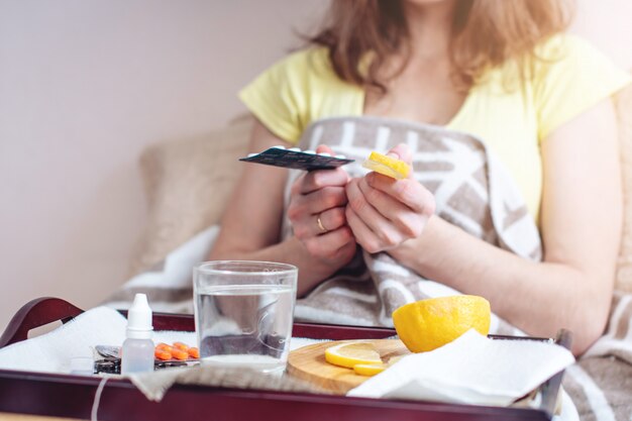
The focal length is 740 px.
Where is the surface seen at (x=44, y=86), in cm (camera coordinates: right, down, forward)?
(-64, -29, 175)

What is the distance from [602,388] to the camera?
3.02ft

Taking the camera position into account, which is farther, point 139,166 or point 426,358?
point 139,166

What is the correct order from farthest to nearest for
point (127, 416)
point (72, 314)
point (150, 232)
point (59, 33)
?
point (59, 33) > point (150, 232) > point (72, 314) > point (127, 416)

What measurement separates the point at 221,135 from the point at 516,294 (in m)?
0.75

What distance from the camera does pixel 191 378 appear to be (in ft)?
1.58

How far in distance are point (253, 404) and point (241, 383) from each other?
0.06 ft

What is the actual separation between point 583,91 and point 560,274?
1.03 ft

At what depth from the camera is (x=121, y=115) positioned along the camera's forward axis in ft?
5.74

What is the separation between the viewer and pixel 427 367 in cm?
53

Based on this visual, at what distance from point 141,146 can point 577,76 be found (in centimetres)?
101

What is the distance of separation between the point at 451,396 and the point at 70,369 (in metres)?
0.33

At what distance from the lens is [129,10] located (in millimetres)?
1743

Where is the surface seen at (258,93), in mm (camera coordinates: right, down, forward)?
(-106, -218, 1374)

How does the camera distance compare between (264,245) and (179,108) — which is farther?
(179,108)

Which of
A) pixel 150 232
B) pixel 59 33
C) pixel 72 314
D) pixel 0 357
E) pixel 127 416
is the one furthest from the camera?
pixel 59 33

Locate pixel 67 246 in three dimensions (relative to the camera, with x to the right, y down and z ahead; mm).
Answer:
(-589, 86, 1752)

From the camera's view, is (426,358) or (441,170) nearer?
(426,358)

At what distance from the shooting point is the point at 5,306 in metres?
1.76

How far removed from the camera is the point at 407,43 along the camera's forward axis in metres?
1.34

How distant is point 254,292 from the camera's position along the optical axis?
1.89 feet

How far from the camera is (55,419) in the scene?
497 millimetres

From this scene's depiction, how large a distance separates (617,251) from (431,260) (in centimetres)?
32
